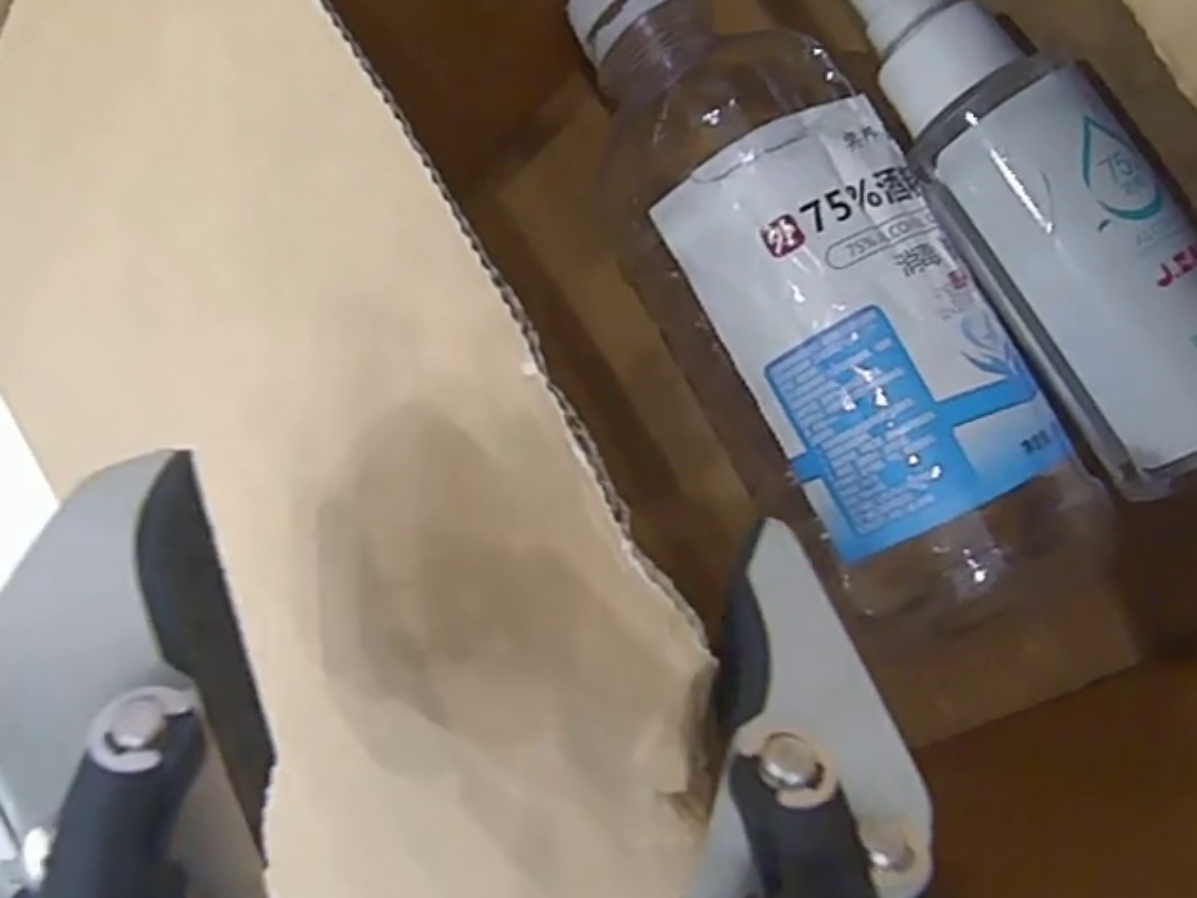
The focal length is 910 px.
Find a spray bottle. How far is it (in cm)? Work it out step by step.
Pixel: (1118, 269)
Endpoints: (964, 257), (1140, 138)
Apparent size = sqrt((1140 - 964)^2 + (257 - 138)^2) = 212 px
True size: about 4.2 cm
Depth = focal length * true size / apparent size = 910 * 4.2 / 212 = 18.0 cm
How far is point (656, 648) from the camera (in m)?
0.114
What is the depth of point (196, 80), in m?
0.135
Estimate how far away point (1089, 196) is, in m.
0.179
